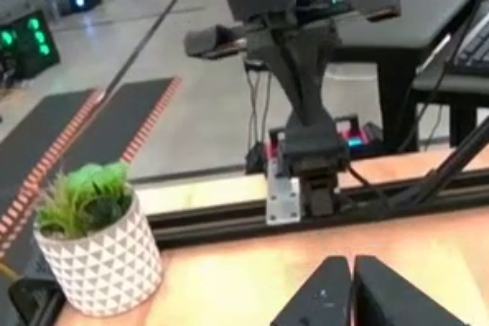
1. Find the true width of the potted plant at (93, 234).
The real-world width of the potted plant at (93, 234) is close to 12.7 cm.
